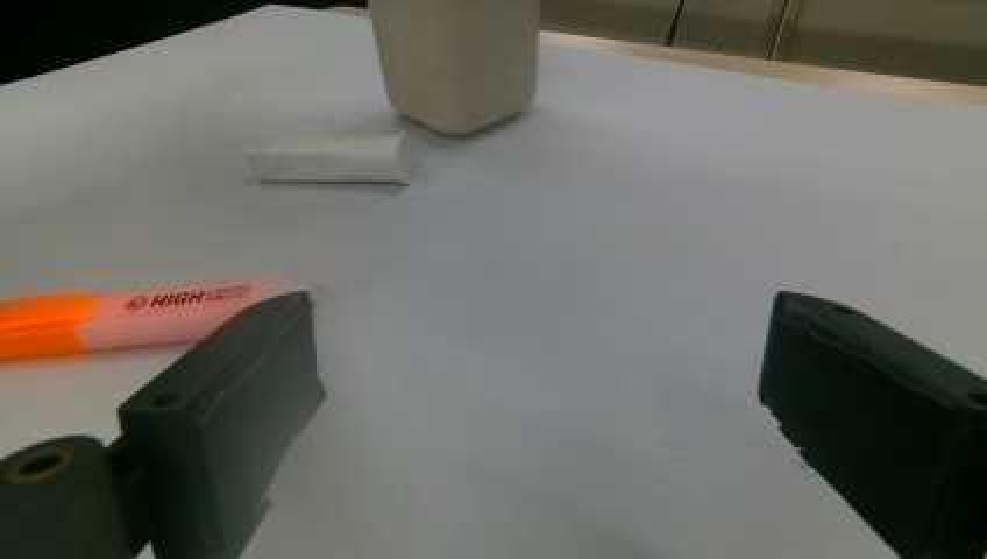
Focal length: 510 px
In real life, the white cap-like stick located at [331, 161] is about 9 centimetres long.
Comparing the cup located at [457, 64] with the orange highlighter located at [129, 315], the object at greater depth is the cup.
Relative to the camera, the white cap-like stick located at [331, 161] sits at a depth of 27 centimetres.
